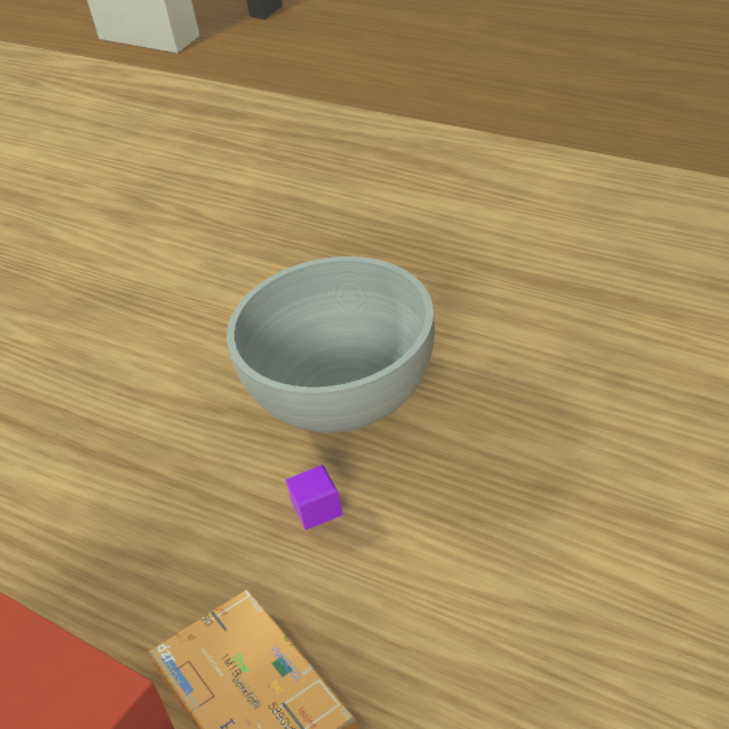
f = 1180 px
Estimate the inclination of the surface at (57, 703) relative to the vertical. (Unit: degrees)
90°
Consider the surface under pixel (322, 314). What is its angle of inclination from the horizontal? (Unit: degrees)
63°
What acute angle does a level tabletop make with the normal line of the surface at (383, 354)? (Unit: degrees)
47°
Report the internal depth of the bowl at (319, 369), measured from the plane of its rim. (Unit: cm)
5.0 cm
